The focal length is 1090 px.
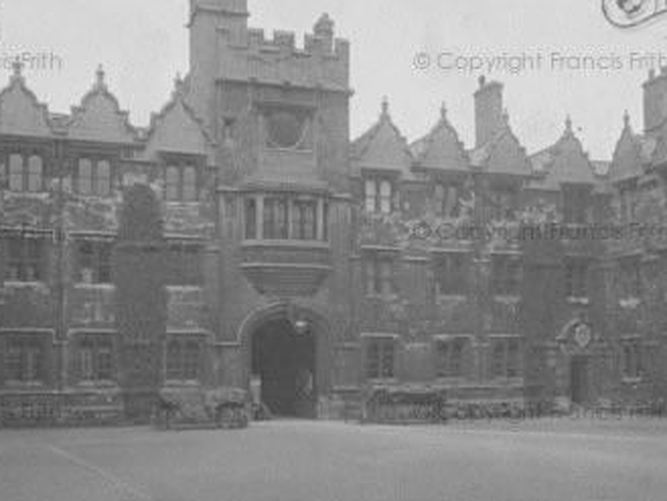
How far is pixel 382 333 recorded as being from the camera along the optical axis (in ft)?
118

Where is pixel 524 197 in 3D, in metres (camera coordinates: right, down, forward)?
(6.73, -1.87, 38.95)

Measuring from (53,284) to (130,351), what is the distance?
10.1 ft

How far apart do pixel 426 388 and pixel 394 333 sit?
2.13 meters

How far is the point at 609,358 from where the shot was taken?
127 ft

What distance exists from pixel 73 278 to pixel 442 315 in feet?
41.0

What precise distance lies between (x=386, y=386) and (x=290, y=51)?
443 inches

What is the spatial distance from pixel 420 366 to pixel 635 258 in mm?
8584

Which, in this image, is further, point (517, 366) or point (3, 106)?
point (517, 366)

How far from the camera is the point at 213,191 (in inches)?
1334

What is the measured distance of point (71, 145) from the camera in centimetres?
3230

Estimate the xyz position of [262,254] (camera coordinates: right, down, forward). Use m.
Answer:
(-2.21, 0.13, 33.75)

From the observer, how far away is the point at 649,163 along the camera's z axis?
37686 mm

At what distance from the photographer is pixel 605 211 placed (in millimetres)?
40105

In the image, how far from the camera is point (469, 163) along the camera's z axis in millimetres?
37997

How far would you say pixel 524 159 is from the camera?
3899cm

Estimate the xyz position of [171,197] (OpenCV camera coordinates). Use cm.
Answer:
(-501, -163, 3337)

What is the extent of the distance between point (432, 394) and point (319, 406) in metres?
3.94

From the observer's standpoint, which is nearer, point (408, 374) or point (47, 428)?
point (47, 428)

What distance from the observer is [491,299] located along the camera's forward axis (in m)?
37.8

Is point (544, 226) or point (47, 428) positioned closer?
point (47, 428)
